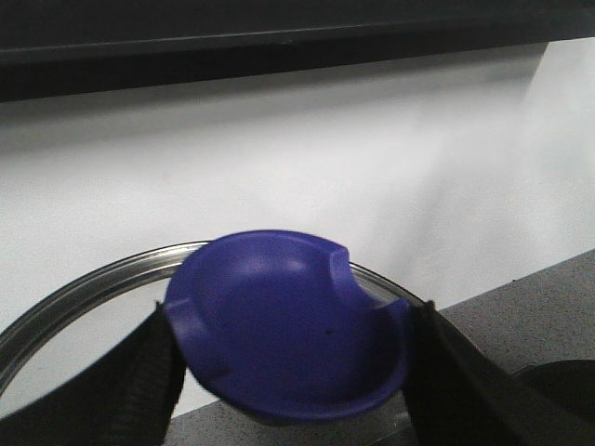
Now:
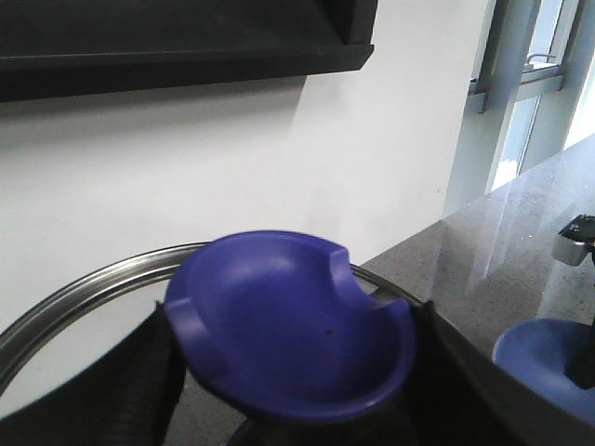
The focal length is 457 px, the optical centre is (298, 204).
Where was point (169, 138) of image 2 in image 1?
[408, 109]
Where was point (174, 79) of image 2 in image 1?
[442, 46]
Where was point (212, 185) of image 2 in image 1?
[438, 157]
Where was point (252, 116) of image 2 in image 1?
[486, 87]
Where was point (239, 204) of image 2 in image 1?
[460, 178]
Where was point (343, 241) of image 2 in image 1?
[559, 228]
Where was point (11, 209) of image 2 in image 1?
[282, 167]
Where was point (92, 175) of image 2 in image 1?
[343, 140]
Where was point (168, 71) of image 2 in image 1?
[440, 38]
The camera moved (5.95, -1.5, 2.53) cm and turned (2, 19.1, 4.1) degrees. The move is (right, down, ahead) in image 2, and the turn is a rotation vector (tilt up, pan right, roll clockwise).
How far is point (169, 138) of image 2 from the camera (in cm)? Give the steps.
Match in image 1: (408, 109)
Lens distortion: small
Without the rotation = (408, 109) rotated by (-2, -19.1, -4.1) degrees = (247, 125)
Shift in x = 247 − 169 = 78 px
Pixels from centre = 247 − 298 = -51 px
Depth = (focal length × move right − pixels from centre × move ahead) / shift = (457 × 5.95 − (-51) × 2.53) / 78 = (2719.15 − (-129.03)) / 78 = 2848.18 / 78 = 36.5 cm
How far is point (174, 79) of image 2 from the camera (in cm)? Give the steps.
Match in image 1: (442, 46)
Lens distortion: small
Without the rotation = (442, 46) rotated by (-2, -19.1, -4.1) degrees = (274, 66)
Shift in x = 274 − 174 = 100 px
Pixels from centre = 274 − 298 = -24 px
Depth = (focal length × move right − pixels from centre × move ahead) / shift = (457 × 5.95 − (-24) × 2.53) / 100 = (2719.15 − (-60.72)) / 100 = 2779.87 / 100 = 27.8 cm
